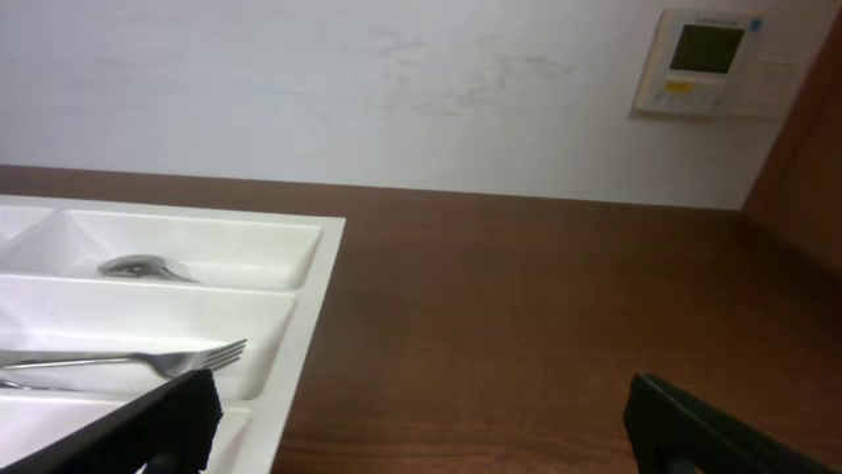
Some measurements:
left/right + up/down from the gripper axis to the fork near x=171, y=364 Left: 0.178m and down: 0.140m.
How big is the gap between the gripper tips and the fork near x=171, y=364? 0.282m.
